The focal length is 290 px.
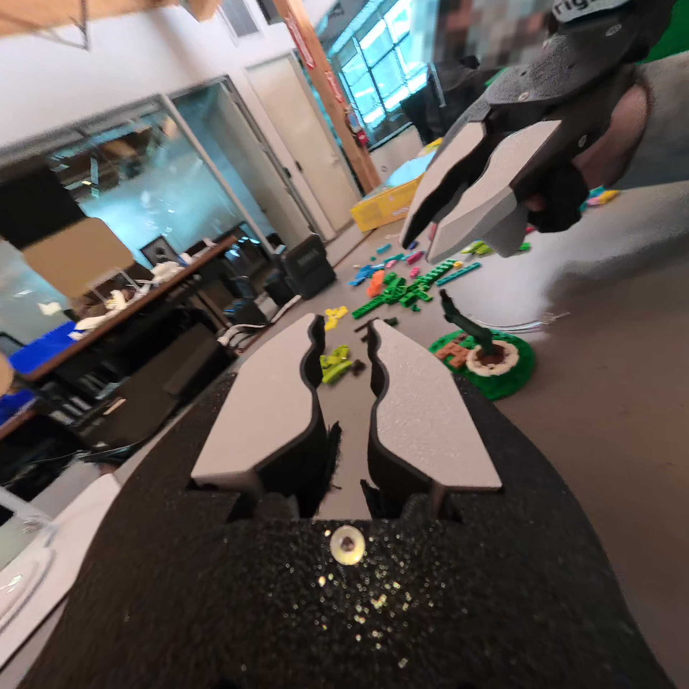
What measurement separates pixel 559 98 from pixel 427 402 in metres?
0.188

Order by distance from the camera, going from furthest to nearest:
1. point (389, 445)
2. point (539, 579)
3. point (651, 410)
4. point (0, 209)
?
point (0, 209), point (651, 410), point (389, 445), point (539, 579)

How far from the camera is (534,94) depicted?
16.5 cm

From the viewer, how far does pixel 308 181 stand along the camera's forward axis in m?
4.554

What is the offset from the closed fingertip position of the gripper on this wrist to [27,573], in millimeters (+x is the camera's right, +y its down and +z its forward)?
(-300, 227, 130)

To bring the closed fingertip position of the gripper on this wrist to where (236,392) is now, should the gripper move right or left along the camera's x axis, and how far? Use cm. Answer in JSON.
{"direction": "left", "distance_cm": 3.2}

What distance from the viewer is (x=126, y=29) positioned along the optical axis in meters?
3.005

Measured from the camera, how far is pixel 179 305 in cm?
157.5

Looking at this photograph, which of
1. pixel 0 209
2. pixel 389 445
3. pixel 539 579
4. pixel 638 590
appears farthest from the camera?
pixel 0 209

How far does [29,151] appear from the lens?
2.716 metres

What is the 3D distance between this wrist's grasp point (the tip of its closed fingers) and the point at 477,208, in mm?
104

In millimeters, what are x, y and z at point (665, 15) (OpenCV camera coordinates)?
(169, -173, 152)

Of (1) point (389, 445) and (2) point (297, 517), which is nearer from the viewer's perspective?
(1) point (389, 445)

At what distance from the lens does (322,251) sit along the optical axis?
484 millimetres

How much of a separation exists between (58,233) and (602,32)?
1714mm

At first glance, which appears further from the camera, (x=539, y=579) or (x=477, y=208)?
(x=477, y=208)

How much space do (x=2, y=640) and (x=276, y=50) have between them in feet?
19.187

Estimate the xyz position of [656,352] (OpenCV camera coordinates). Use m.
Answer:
(0.160, 0.004, 0.148)

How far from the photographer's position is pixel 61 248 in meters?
1.218

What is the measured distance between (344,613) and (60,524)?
47.0 centimetres

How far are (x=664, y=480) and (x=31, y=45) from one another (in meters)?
4.696

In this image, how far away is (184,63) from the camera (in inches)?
132.20

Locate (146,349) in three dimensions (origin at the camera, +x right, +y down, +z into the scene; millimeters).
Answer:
(-1101, 29, 1611)

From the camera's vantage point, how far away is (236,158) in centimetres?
447.2

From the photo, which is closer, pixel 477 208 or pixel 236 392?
pixel 236 392

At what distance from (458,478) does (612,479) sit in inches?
4.11

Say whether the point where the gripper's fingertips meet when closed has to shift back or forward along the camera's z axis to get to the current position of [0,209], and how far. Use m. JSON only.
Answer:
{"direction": "forward", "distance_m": 0.901}
